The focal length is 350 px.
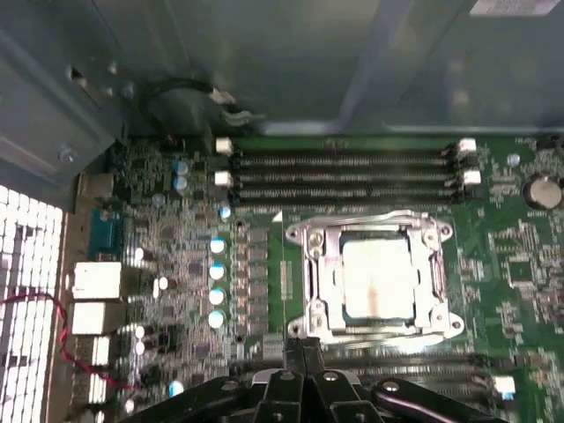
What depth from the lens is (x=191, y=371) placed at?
0.20 metres

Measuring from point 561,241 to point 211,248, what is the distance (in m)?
0.22

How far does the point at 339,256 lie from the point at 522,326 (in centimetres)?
11.8

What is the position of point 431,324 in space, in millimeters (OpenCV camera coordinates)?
(87, 62, 200)

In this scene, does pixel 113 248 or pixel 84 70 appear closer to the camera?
pixel 84 70

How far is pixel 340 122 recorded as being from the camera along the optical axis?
217 mm

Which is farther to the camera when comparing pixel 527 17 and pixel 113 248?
pixel 113 248

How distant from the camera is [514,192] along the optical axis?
8.89 inches

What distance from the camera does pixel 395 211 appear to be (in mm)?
218

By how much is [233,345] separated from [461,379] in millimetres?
131

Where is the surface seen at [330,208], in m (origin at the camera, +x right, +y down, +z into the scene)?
(0.031, -0.005, 0.217)

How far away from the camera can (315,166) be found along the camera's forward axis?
0.22 meters

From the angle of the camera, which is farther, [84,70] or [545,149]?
[545,149]

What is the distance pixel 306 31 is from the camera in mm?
141

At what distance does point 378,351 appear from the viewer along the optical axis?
199mm

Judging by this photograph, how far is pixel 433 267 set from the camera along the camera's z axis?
207 millimetres

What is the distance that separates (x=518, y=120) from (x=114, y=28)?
22.8 centimetres
